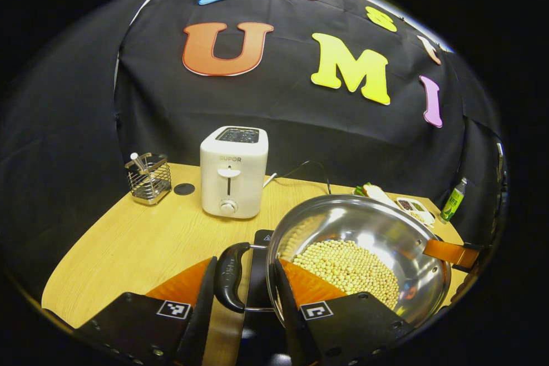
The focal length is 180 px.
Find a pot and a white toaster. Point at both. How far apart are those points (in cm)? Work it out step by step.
Pot: pixel (335, 217), depth ≈ 23.3 cm
White toaster: pixel (233, 148), depth ≈ 27.1 cm
Difference in the image plane ≈ 18.8 cm
Depth difference = 27.1 − 23.3 = 3.8 cm
Distance = √(difference in the image plane² + depth difference²) = √(18.8² + 3.8²) = 19.2 cm
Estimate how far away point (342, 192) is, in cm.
50.4
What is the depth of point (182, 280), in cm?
9.9
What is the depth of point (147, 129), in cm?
50.1
